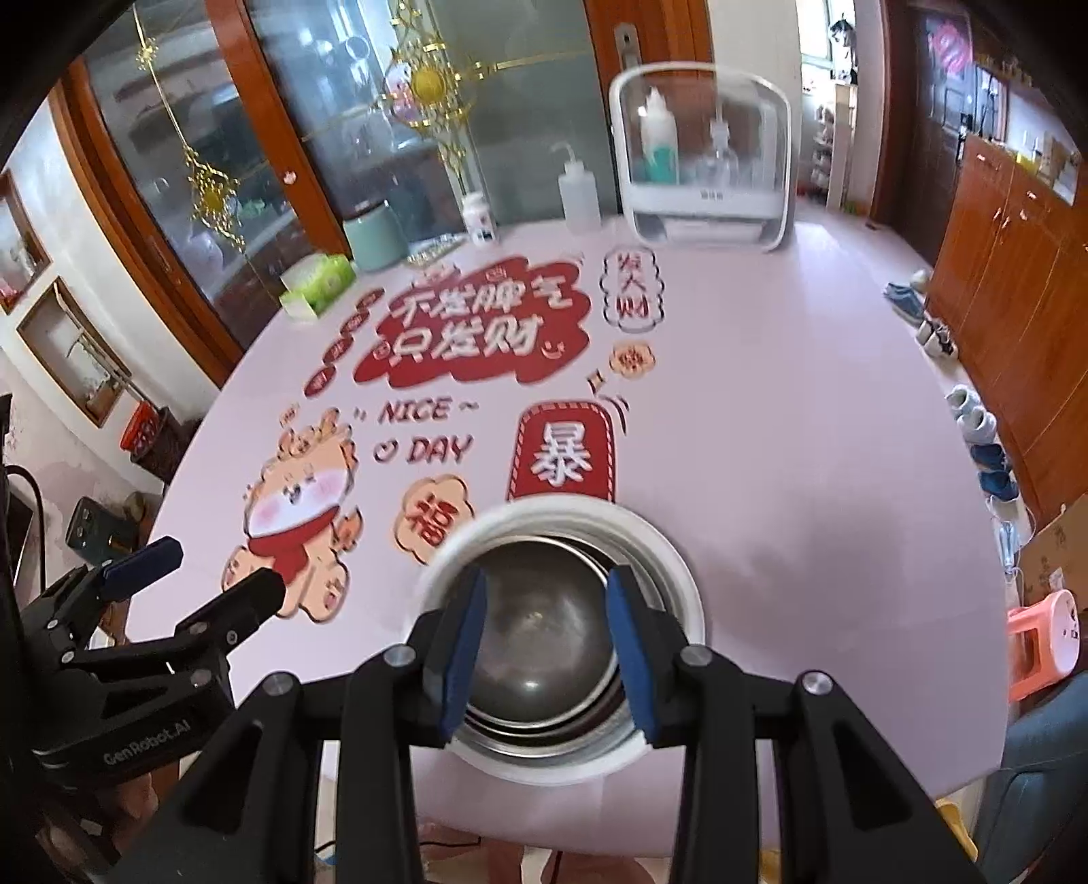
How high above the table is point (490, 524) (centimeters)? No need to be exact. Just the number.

2

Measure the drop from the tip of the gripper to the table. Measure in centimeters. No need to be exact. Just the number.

19

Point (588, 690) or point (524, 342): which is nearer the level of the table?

point (524, 342)

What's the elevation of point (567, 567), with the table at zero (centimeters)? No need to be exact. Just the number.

10

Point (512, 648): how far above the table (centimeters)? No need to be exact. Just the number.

8

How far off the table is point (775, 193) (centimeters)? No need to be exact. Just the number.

11

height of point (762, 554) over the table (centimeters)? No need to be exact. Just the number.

0

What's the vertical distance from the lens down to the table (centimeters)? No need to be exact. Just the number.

32

